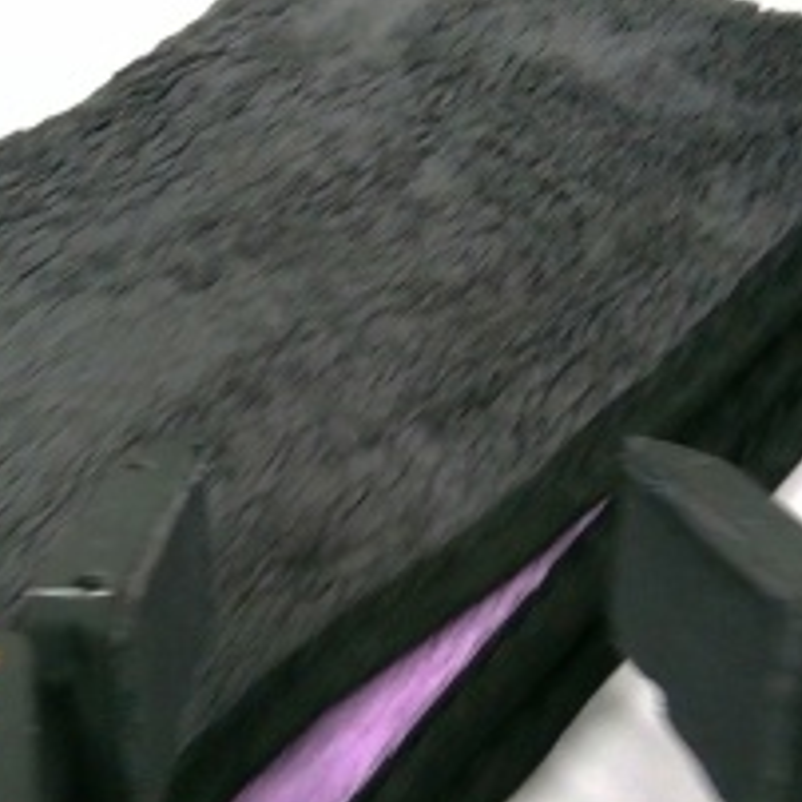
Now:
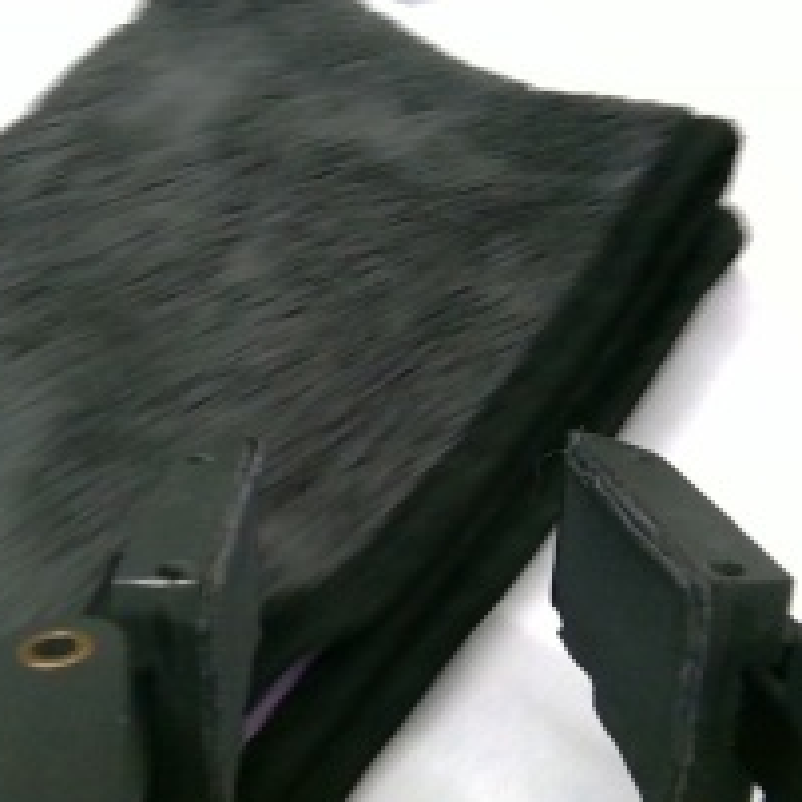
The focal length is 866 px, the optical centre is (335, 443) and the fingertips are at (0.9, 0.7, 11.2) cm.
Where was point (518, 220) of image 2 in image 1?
[745, 151]
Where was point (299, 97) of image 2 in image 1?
[499, 7]
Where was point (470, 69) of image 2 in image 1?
out of view
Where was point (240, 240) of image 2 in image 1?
[431, 152]
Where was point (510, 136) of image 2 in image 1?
[738, 62]
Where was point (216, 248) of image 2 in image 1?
[404, 159]
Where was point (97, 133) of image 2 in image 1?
[276, 49]
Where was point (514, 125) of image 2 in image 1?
[743, 49]
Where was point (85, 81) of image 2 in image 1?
out of view
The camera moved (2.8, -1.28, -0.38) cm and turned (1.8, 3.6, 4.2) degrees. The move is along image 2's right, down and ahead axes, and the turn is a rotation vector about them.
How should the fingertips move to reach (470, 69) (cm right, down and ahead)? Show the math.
In image 1: out of view, so can't triangulate
Depth by eye ~ 19.2 cm
Right of the camera = (x - centre x) * depth / focal length = (470 - 335) * 19.2 / 866 = 3.0 cm
Down from the camera = (y - centre y) * depth / focal length = (69 - 443) * 19.2 / 866 = -8.3 cm
Offset = (right, down, depth) - fingertips = (3.0, -8.3, 19.2) - (0.9, 0.7, 11.2) = (2.1, -9.0, 8.0) cm
Between the fingers? no
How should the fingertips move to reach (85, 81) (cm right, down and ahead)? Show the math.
In image 1: out of view, so can't triangulate
Depth by eye ~ 20.9 cm
Right of the camera = (x - centre x) * depth / focal length = (85 - 335) * 20.9 / 866 = -6.0 cm
Down from the camera = (y - centre y) * depth / focal length = (81 - 443) * 20.9 / 866 = -8.7 cm
Offset = (right, down, depth) - fingertips = (-6.0, -8.7, 20.9) - (0.9, 0.7, 11.2) = (-6.9, -9.4, 9.7) cm
Between the fingers? no
